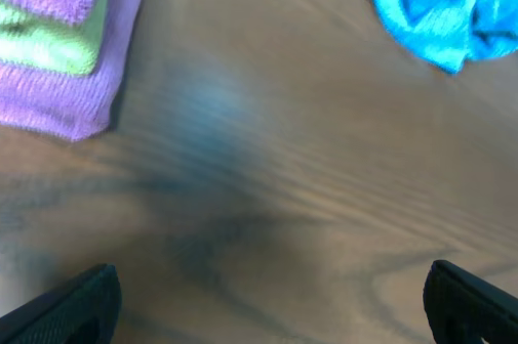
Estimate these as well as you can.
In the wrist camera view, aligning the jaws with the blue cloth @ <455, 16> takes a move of 7.3 inches right and 2.2 inches up.
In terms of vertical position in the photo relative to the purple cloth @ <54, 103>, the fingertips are further down.
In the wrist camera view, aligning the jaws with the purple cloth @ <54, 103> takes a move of 3.5 inches left and 1.3 inches up.
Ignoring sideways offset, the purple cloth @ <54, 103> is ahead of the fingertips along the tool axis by 2.5 inches.
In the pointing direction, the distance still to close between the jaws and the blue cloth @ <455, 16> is 11.0 inches.
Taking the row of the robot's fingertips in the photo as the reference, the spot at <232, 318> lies below it.
